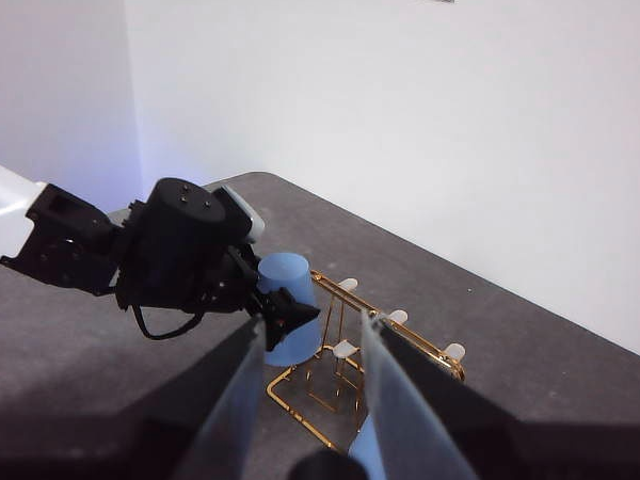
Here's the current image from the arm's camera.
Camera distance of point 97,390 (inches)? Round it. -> 24 inches
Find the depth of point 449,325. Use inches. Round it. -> 31 inches
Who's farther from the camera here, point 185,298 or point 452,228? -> Point 452,228
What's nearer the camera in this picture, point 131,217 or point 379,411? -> Point 379,411
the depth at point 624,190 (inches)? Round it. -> 28 inches
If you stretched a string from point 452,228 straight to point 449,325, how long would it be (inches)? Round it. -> 9 inches
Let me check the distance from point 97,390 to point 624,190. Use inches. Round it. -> 31 inches
